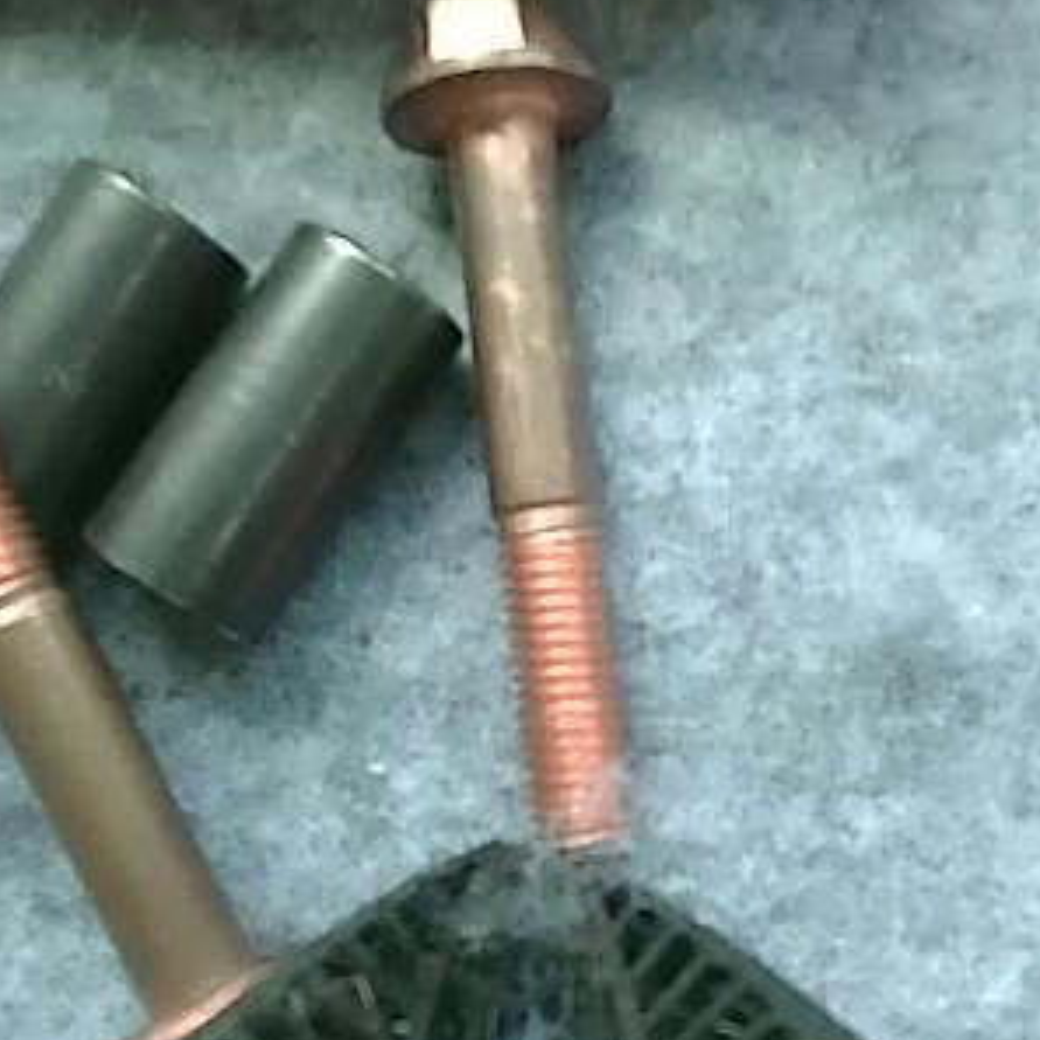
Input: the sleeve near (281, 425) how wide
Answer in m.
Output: Around 0.018 m across.
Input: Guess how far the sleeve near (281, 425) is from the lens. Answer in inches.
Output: It's about 5.4 in away.
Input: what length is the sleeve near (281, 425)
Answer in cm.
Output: Somewhere around 3.4 cm.
